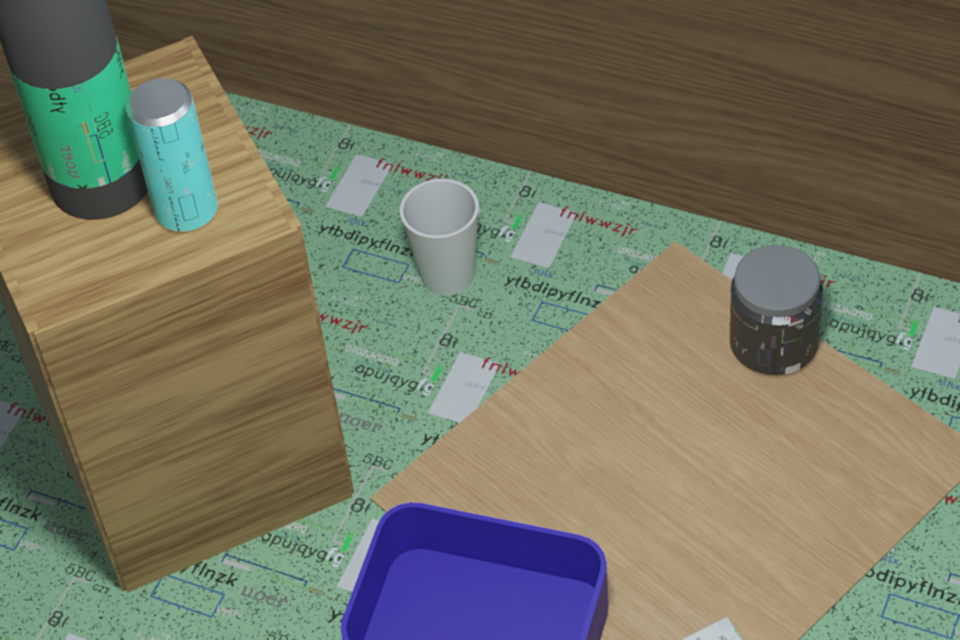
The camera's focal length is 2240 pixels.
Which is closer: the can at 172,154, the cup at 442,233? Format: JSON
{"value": "can"}
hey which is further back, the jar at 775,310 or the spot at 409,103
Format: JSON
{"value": "spot at 409,103"}
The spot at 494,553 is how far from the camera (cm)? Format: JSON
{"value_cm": 208}
